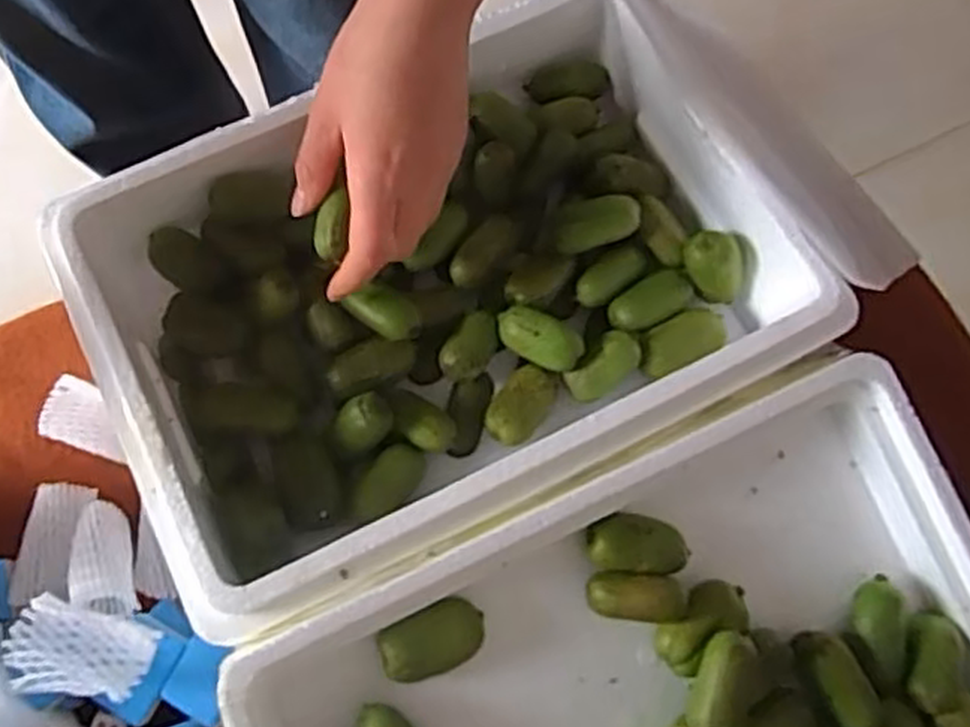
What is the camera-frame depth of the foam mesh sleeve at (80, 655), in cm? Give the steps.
Edges: (1, 644), (159, 644)
Actual size across the line of sight ≈ 7.2 cm
Size in the image = 159 - 1 = 158 px
Focal length ≈ 880 px
Depth = focal length × actual size / size in the image = 880 × 7.2 / 158 = 40.1 cm
